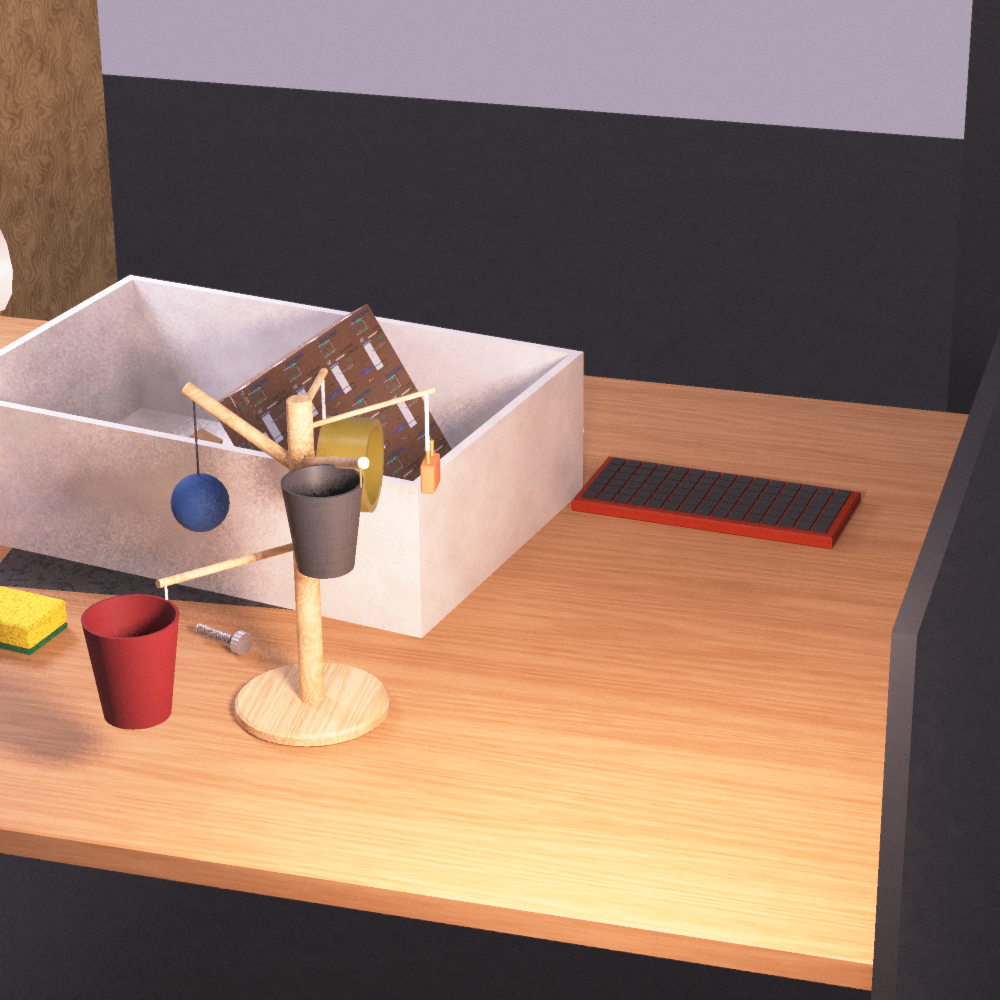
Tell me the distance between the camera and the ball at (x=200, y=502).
2.62 m
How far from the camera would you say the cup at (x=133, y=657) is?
2.44 m
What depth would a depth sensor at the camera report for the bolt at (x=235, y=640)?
2.77 m
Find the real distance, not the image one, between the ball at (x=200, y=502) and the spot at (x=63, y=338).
0.64 m
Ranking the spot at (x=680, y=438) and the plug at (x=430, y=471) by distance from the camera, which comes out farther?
the spot at (x=680, y=438)
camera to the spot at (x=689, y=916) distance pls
2.34 m
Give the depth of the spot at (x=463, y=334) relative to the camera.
3.12 m
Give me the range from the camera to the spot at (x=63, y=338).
3.18 m
